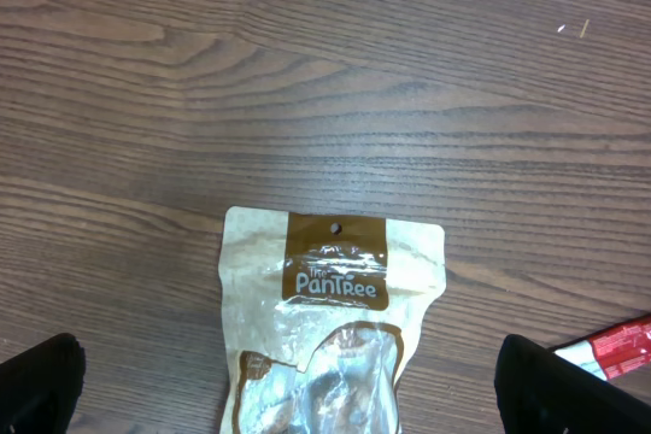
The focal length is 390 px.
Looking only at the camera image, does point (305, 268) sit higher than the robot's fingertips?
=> Yes.
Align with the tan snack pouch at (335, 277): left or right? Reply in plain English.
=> Should be right.
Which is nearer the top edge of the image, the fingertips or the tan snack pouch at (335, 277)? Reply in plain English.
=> The tan snack pouch at (335, 277) is closer to the top edge than the fingertips.
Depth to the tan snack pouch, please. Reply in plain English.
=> It's 260 millimeters away.
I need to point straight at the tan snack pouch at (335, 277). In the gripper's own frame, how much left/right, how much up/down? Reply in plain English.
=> It's 34 millimeters to the right and 78 millimeters down.
